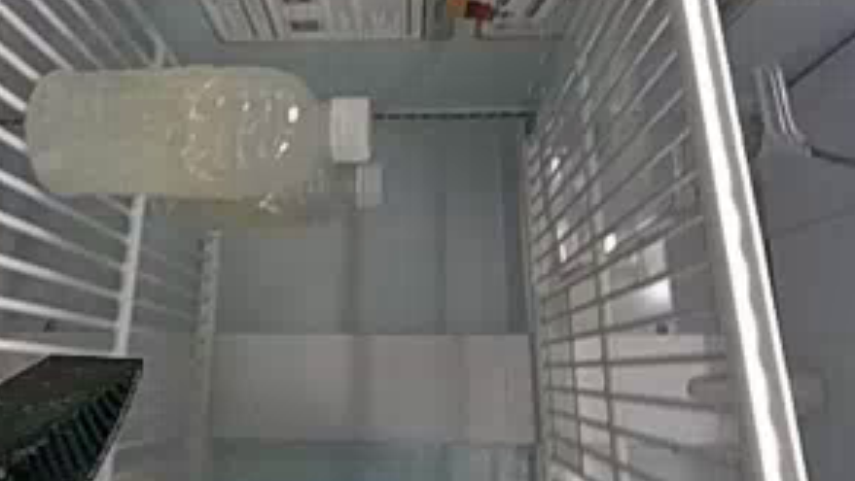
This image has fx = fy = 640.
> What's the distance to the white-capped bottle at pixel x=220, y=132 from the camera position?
About 272 mm.
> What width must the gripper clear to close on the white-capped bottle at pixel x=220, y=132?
About 57 mm.
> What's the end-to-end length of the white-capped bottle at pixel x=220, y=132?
About 154 mm.
